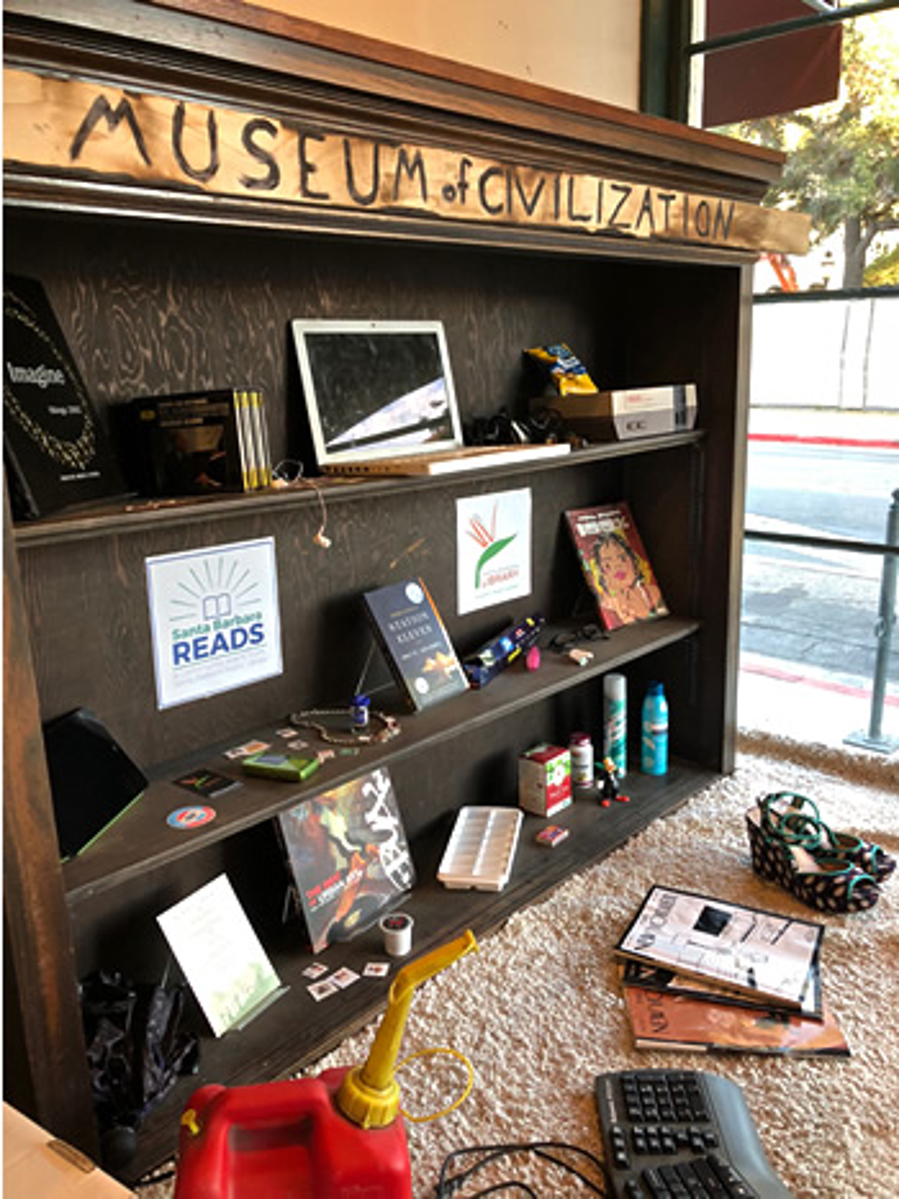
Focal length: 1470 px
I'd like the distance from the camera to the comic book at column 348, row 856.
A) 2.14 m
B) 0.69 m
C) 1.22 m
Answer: A) 2.14 m
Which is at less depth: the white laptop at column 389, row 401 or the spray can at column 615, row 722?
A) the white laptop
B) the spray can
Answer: A) the white laptop
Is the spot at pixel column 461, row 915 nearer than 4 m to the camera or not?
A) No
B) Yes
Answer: B) Yes
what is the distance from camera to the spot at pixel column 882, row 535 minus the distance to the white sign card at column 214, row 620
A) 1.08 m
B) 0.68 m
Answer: B) 0.68 m
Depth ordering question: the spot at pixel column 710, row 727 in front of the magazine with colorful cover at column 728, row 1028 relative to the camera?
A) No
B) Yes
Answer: A) No
